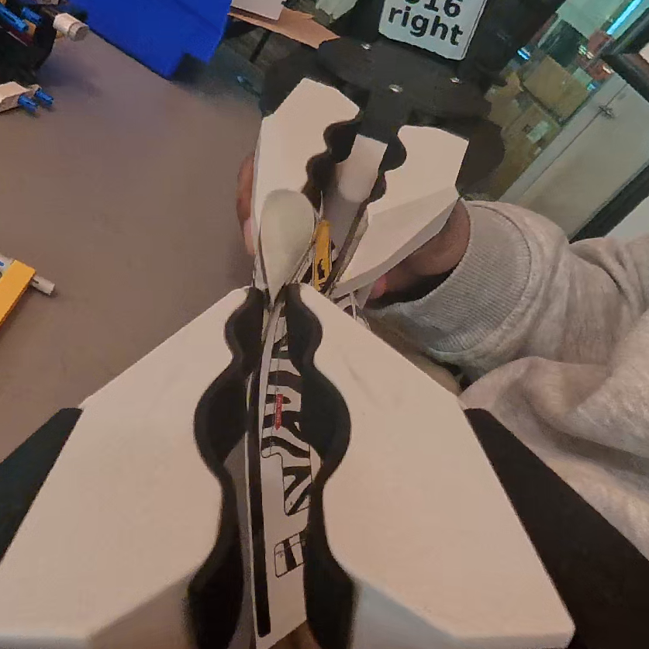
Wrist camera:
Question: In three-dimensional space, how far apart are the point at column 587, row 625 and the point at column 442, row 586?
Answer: Around 15mm, point to point.

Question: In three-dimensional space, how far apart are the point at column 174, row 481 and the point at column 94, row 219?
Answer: Around 224mm, point to point.

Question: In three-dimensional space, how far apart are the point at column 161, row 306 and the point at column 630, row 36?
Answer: Around 632mm, point to point.

